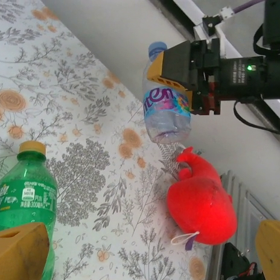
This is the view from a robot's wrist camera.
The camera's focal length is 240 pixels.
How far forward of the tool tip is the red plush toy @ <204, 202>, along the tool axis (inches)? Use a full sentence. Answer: The along-axis distance from the fingertips to the red plush toy @ <204, 202> works out to 9.1 in.
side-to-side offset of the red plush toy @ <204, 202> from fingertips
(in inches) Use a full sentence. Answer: The side-to-side move that centers the gripper on the red plush toy @ <204, 202> is 3.4 in right.
